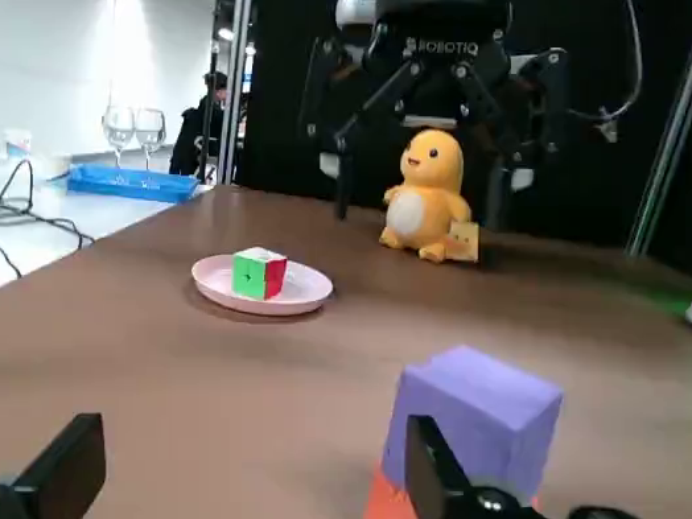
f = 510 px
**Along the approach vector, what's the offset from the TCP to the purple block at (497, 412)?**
0.065 meters.

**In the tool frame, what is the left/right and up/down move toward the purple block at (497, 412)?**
0.099 meters to the right, 0.026 meters down.

